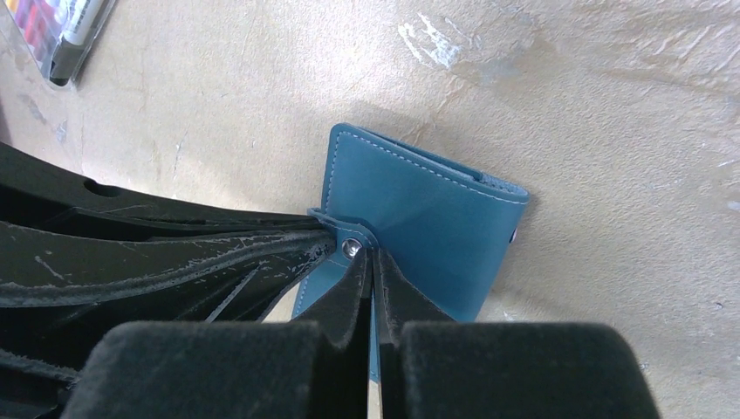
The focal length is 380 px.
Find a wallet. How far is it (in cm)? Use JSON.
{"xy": [412, 204], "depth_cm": 14.1}
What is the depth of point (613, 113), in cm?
11.3
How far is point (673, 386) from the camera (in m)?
0.127
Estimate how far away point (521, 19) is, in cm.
11.8
